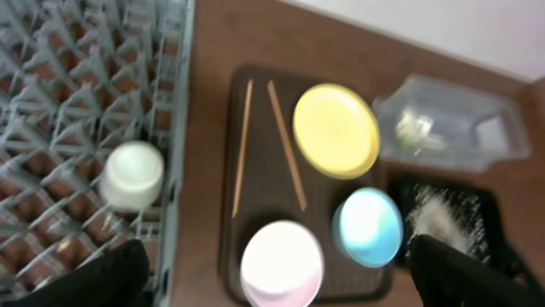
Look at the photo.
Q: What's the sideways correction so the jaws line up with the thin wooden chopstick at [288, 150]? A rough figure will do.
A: right 24 millimeters
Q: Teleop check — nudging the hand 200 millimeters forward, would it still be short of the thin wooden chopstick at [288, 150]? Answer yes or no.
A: yes
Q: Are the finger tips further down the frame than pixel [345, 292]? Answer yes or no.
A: no
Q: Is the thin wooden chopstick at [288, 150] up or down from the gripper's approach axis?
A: down
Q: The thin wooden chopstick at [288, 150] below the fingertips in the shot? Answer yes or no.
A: no
